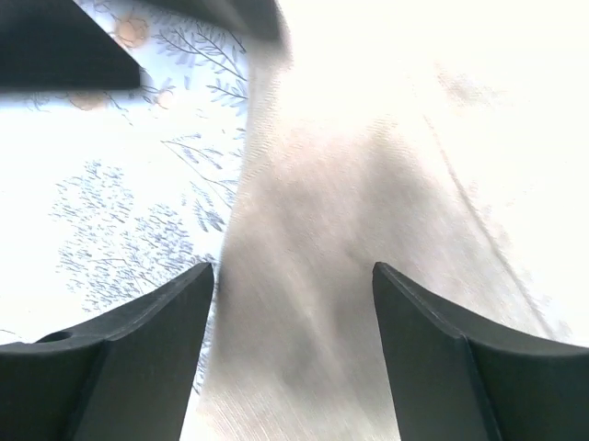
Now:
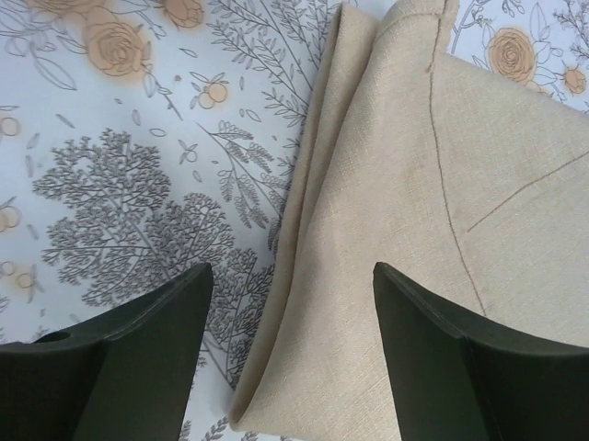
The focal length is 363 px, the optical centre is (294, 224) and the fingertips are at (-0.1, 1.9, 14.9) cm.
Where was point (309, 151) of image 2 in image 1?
[249, 141]
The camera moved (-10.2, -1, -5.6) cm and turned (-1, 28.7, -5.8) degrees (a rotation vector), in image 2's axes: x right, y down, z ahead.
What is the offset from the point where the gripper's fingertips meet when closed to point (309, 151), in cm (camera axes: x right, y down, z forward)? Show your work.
In image 1: (249, 141)
Lens distortion: small
Without the rotation = (249, 141) rotated by (1, -28.7, 5.8) degrees = (44, 100)
Shift in x = 44 - 309 = -265 px
Pixels from centre = 44 - 294 = -250 px
Depth = (focal length * move right - pixels from centre * move ahead) / shift = (363 * (-10.2) - (-250) * (-5.6)) / (-265) = (-3702.6 - 1400) / (-265) = -5102.6 / (-265) = 19.3 cm
Right of the camera = (x - centre x) * depth / focal length = (309 - 294) * 19.3 / 363 = 0.8 cm
Down from the camera = (y - centre y) * depth / focal length = (151 - 224) * 19.3 / 363 = -3.9 cm
Offset = (right, down, depth) - fingertips = (0.8, -3.9, 19.3) - (-0.1, 1.9, 14.9) = (0.9, -5.8, 4.4) cm
Would the fingertips close on that exact spot? no
